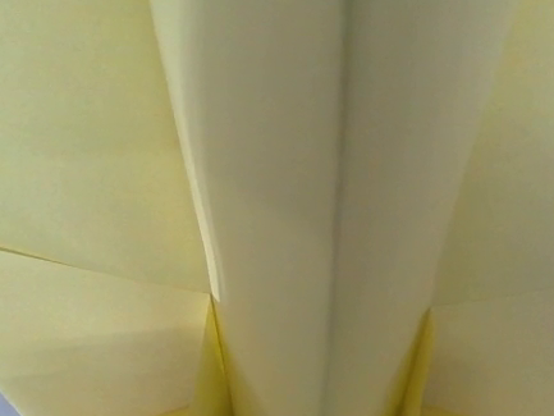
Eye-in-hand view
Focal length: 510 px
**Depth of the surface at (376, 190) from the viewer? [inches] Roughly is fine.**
approx. 3in

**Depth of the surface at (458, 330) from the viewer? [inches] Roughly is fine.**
approx. 3in

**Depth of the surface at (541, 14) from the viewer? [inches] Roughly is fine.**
approx. 3in

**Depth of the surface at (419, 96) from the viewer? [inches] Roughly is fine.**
approx. 3in

